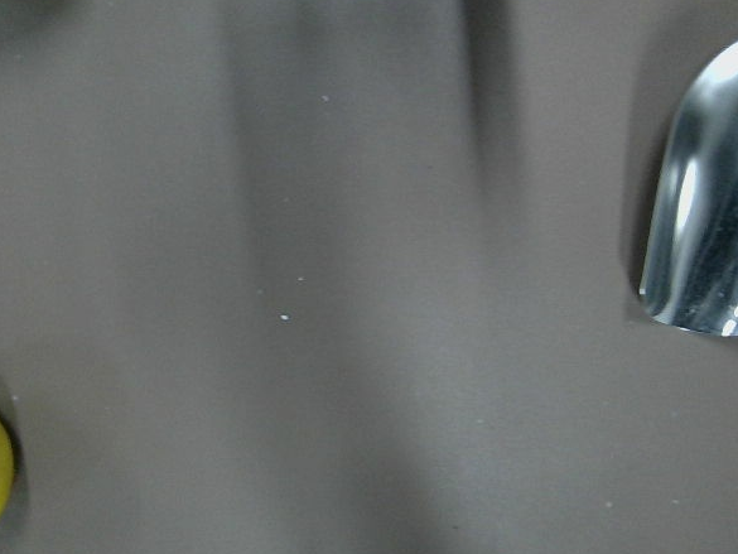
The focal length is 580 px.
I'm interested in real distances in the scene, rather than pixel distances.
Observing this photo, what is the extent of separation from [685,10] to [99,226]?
325 millimetres

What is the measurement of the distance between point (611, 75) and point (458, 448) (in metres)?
0.211

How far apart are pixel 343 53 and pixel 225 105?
0.068 m

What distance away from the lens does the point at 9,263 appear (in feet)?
1.072

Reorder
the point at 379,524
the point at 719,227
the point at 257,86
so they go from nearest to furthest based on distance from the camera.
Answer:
the point at 719,227 < the point at 257,86 < the point at 379,524

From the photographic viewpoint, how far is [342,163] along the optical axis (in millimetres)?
310

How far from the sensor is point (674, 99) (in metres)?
0.297

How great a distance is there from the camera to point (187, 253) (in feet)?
1.050

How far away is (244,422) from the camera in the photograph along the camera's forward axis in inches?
12.92

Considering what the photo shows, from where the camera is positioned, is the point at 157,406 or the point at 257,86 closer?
the point at 257,86

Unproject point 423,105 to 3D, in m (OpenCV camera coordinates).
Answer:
(0.028, -0.089, 0.305)

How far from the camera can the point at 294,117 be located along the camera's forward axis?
309 millimetres

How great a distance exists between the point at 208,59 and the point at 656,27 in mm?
229

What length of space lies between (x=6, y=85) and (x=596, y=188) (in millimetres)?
321

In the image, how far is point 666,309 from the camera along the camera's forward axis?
29.9 centimetres

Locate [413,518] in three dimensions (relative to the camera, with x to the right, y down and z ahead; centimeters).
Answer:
(2.5, 13.6, 32.8)

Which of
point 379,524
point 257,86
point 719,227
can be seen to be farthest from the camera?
point 379,524

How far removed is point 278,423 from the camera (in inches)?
12.87

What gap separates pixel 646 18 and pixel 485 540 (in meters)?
0.288

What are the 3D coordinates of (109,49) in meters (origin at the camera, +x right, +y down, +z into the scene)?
(-0.139, -0.122, 0.311)

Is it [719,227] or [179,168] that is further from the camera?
[179,168]

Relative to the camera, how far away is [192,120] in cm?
31.2

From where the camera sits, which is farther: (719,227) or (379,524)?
(379,524)
